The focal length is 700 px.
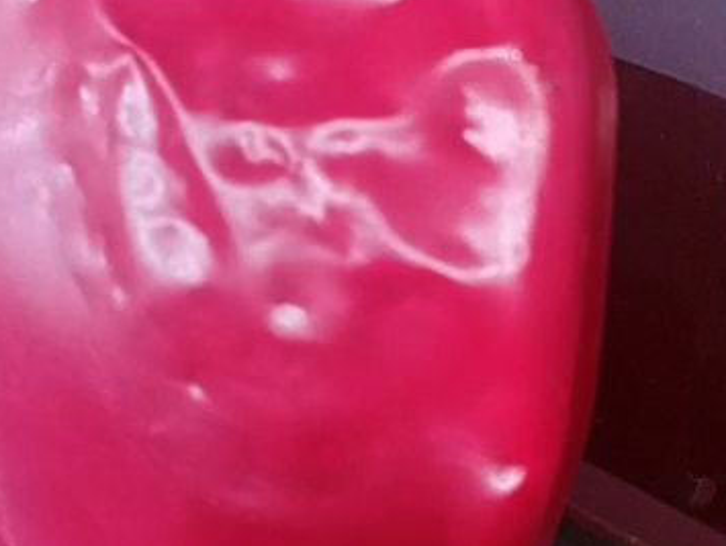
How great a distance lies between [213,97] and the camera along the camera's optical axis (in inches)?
2.45

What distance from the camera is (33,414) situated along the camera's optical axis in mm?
88

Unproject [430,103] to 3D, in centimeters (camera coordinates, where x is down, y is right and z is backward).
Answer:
(-1.4, 0.5, -5.5)

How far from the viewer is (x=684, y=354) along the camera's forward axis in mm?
137

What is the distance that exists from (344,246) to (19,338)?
51mm

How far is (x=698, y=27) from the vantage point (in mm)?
147

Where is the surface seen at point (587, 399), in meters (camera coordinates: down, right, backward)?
(0.012, 0.021, -0.062)

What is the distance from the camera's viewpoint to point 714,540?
0.12 m

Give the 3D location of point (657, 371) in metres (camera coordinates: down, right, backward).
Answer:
(0.020, 0.064, -0.139)

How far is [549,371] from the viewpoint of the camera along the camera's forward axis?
0.188 ft

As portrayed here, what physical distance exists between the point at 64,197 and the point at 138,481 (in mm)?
36

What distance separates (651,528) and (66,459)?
10.8 centimetres

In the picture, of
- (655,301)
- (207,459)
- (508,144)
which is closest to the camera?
(508,144)

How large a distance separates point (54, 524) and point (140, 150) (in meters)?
0.06

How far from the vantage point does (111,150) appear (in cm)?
6.8

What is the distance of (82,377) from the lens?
0.08 m

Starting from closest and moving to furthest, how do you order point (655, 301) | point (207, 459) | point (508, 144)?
point (508, 144), point (207, 459), point (655, 301)

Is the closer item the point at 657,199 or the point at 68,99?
the point at 68,99

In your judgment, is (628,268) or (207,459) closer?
(207,459)

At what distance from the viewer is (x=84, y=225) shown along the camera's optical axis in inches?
2.85

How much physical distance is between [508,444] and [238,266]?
0.03 meters
